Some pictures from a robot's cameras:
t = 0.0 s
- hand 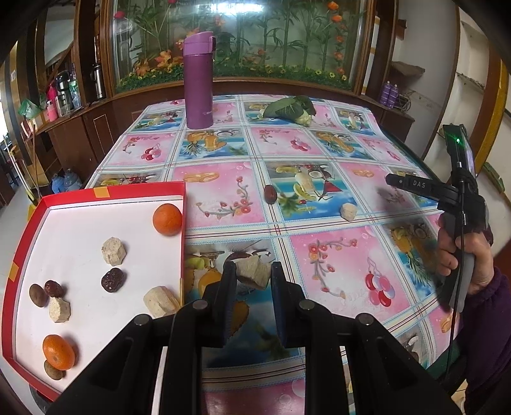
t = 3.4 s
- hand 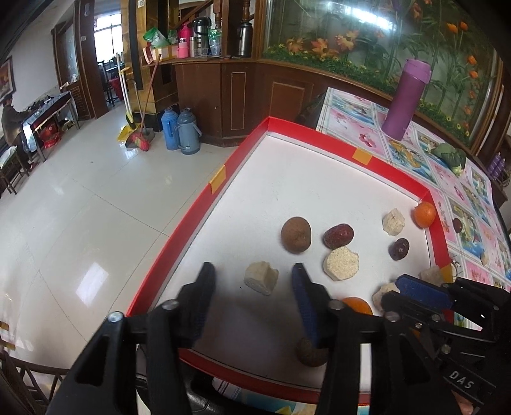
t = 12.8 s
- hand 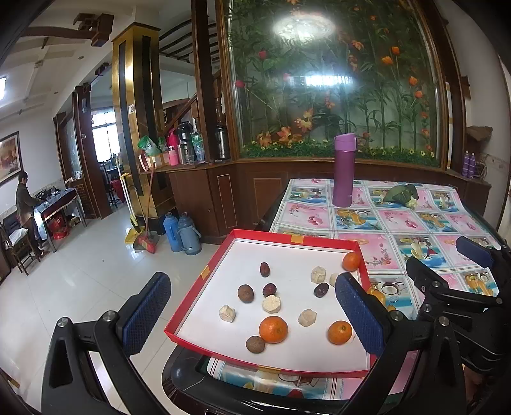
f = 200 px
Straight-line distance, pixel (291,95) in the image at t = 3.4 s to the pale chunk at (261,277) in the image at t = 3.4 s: 54.7 inches.
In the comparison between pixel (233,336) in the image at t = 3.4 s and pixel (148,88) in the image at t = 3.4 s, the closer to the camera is pixel (233,336) in the image at t = 3.4 s.
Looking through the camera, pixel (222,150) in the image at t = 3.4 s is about 61.0 inches away.
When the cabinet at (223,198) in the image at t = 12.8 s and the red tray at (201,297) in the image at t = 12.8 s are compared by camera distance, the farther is the cabinet.
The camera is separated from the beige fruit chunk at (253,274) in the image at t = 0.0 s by 4.7 inches.
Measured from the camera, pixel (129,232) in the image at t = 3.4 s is 40.8 inches away.
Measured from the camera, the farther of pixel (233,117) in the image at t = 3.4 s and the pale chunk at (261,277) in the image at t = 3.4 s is pixel (233,117) in the image at t = 3.4 s.
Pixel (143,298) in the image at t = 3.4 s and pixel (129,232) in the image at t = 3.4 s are 45.9 inches apart.
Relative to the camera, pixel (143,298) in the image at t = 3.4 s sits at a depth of 3.9 inches.
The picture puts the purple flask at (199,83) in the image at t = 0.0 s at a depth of 12.9 inches.
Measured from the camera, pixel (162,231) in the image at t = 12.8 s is 79.5 inches away.
